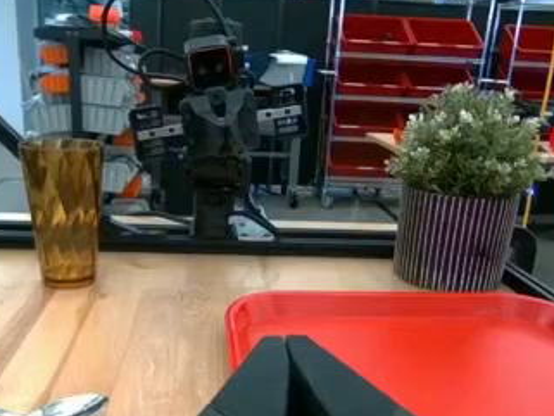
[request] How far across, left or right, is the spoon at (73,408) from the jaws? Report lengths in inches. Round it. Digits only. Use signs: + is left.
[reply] 5
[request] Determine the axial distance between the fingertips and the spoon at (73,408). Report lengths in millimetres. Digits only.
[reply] 228
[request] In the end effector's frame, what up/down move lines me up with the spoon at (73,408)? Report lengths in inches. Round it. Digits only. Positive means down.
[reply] 7
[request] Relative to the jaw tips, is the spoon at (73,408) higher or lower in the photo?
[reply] lower
